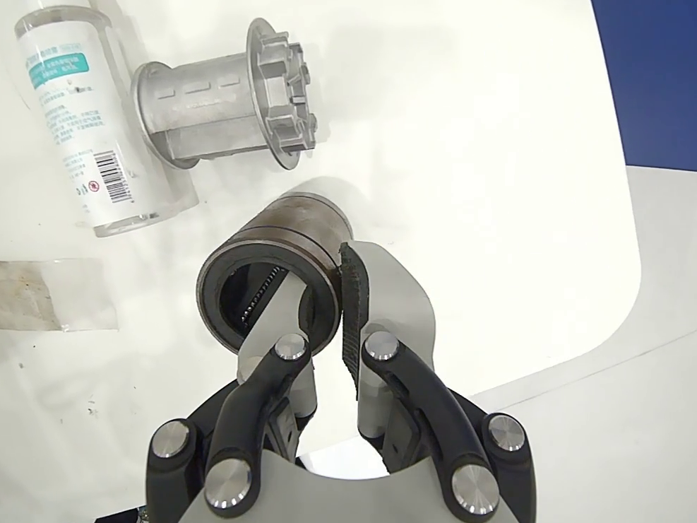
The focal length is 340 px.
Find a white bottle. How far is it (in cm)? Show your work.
Pixel: (77, 71)
Opposite edges: (35, 92), (123, 60)
Span in pixels = √((123 − 35)² + (92 − 60)²) = 94 px
Physical span ≈ 3.7 cm
Depth = focal length × physical span ÷ span in pixels = 340 × 3.7 ÷ 94 = 13.4 cm
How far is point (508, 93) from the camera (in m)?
0.175
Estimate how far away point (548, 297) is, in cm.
20.8
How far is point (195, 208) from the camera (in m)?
0.189
